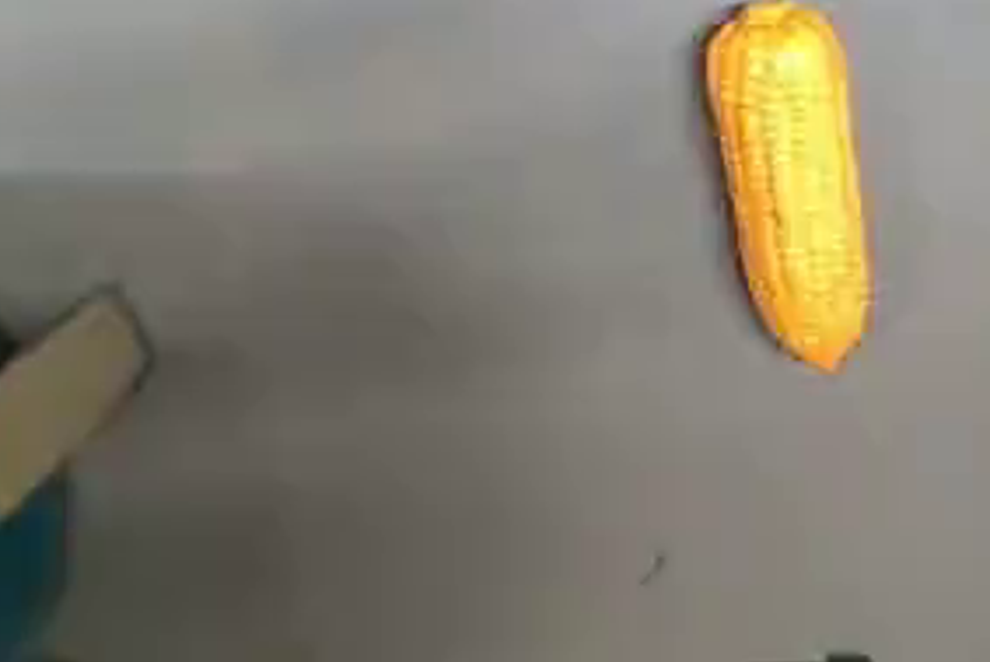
Could a parallel gripper set to 2.9in close around the corn near <778, 75>? yep
Longest visible extent of the corn near <778, 75>? Give it in inches. 5.1in
Estimate the distance from the camera to the corn near <778, 75>. Give it in inches. 17.7in
